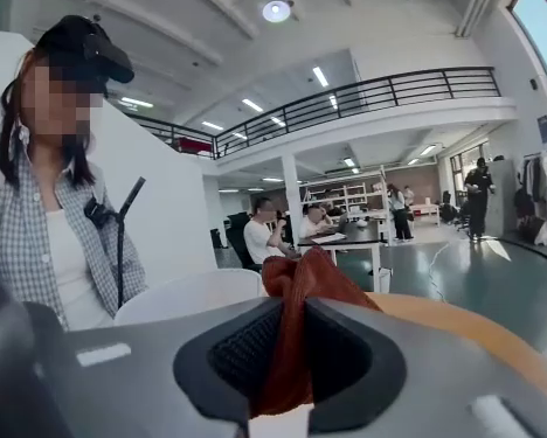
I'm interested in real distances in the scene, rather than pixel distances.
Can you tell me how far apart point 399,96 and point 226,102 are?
18.984 feet

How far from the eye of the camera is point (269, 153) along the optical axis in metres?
4.108

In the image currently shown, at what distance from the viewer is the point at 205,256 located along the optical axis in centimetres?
287.9

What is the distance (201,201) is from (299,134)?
96.95 inches

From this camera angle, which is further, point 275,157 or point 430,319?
point 275,157

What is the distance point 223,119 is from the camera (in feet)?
23.139

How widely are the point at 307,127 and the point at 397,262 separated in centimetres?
320.3

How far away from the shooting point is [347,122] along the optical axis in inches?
121.84

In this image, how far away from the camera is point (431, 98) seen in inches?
88.90

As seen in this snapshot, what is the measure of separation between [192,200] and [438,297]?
3570mm

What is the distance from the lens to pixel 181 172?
8.490 feet

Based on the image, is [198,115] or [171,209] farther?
[198,115]

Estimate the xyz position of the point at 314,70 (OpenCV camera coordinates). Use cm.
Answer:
(119.3, -469.7, 443.9)

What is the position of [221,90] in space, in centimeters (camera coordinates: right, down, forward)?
(-190.5, -440.7, 523.6)

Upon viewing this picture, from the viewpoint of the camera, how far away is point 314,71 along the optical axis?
451.0 centimetres

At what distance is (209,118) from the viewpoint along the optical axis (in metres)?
6.792

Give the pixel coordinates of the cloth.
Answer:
[293, 322]

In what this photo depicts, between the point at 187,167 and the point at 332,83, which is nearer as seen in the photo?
the point at 187,167
